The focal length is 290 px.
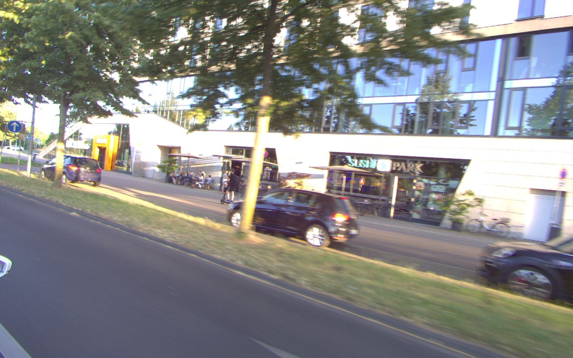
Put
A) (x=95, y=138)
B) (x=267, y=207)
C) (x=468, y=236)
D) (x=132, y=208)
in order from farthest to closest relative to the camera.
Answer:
1. (x=95, y=138)
2. (x=468, y=236)
3. (x=132, y=208)
4. (x=267, y=207)

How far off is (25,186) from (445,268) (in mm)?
15398

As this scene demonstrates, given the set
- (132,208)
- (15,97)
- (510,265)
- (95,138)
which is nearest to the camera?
(510,265)

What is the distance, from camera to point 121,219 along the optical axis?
7416mm

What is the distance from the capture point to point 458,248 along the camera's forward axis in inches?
411

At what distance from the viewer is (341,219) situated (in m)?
7.73

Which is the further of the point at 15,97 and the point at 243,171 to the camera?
the point at 243,171

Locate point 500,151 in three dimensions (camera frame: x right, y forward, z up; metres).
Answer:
(10.83, 15.00, 1.73)

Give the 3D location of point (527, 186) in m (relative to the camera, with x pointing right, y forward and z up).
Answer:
(11.70, 14.38, 0.04)

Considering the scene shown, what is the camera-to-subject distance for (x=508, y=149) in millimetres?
14803

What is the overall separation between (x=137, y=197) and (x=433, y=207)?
15886 millimetres

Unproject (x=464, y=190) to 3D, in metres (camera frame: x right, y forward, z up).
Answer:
(9.44, 15.76, -0.18)

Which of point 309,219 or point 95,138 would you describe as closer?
point 309,219

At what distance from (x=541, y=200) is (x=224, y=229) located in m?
15.3

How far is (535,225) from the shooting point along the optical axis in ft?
47.1

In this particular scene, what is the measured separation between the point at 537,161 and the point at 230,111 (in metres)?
15.1

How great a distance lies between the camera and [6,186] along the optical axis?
451 inches

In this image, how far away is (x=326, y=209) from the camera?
7740 millimetres

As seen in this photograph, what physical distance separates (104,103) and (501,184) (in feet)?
59.9

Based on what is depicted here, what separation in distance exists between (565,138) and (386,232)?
32.4ft

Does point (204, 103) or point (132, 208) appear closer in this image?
point (204, 103)

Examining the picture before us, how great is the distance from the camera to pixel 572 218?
13.5 m

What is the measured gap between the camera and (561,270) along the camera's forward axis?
16.6 ft
